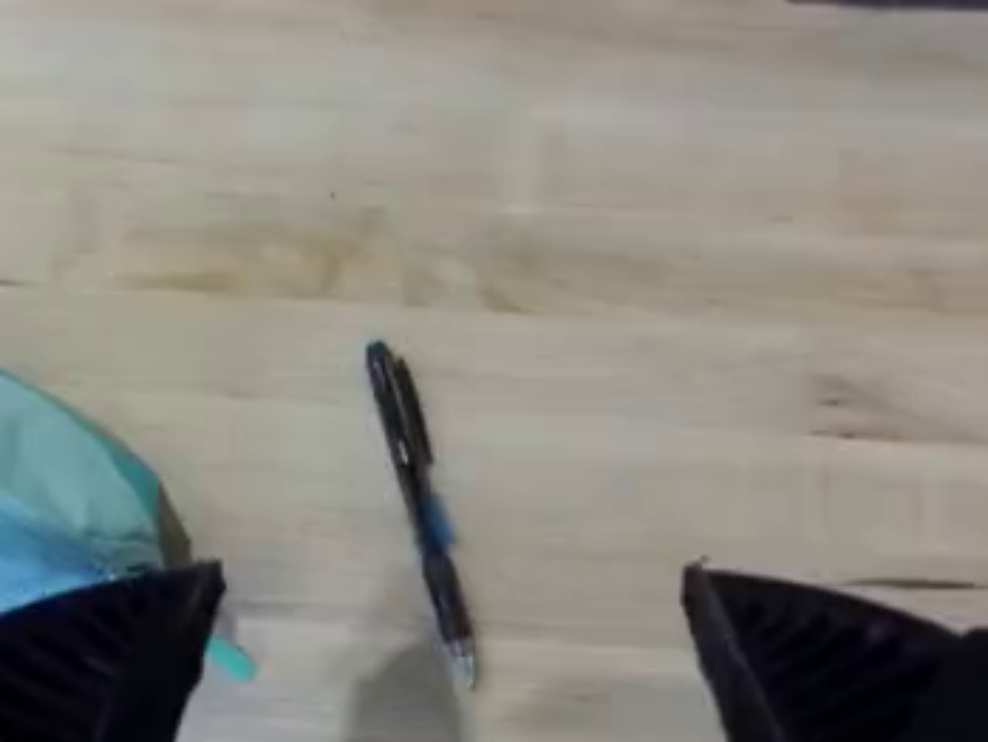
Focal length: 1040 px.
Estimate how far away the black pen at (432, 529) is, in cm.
42.2
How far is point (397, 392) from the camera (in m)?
0.425
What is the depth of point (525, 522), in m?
0.419
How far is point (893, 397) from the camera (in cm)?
42.6
